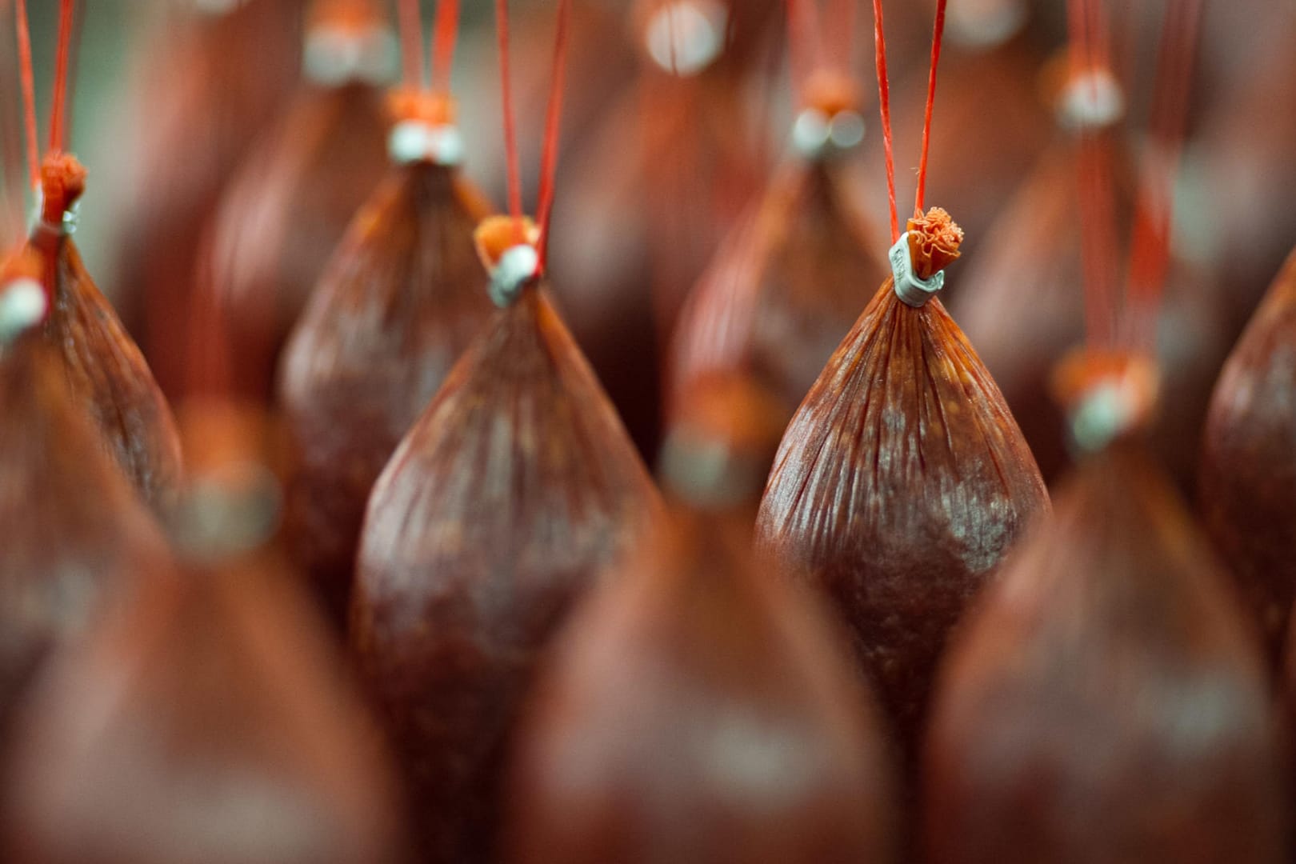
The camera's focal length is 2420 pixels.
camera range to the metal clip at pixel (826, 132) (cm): 49.1
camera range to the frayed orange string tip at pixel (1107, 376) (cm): 36.5
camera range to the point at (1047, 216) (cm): 54.5
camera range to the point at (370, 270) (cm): 46.0
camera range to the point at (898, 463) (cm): 39.4
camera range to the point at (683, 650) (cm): 33.6
